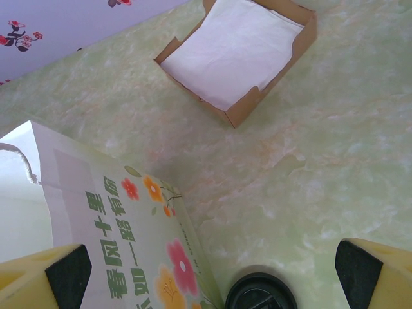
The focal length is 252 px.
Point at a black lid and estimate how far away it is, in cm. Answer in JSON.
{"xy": [261, 295], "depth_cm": 30.7}
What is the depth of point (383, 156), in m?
0.329
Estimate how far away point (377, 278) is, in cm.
7.2
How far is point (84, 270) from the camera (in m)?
0.092
